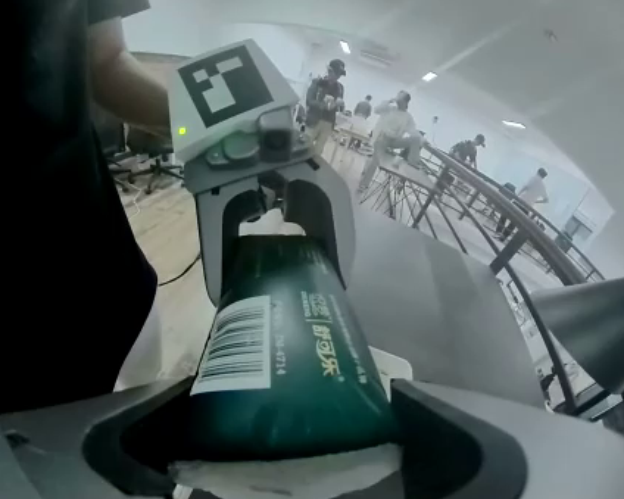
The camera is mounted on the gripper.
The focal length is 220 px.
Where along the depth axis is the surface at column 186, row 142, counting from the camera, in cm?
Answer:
13.0 cm
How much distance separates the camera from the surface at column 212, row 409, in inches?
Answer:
2.3 in
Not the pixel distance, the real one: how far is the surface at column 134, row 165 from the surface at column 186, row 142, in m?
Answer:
3.092 m
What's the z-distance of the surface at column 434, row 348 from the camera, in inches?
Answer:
17.9 in
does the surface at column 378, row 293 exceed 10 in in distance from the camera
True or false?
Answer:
true
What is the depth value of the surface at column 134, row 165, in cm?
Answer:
221.3 cm
